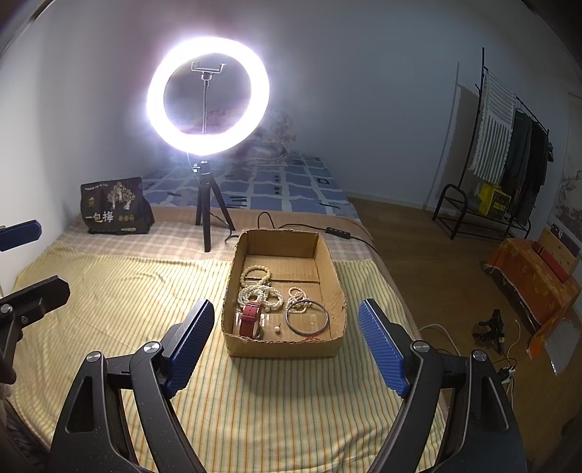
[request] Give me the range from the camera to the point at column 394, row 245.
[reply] Roughly 1.275 metres.
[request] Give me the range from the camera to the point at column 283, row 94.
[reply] Roughly 1.383 metres.
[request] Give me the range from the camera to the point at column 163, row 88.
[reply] Roughly 0.326 metres.
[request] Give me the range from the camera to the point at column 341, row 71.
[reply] Roughly 1.266 metres.
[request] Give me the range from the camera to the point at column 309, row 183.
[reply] Roughly 1.025 metres.
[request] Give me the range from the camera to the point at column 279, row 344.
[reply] Roughly 0.259 metres.
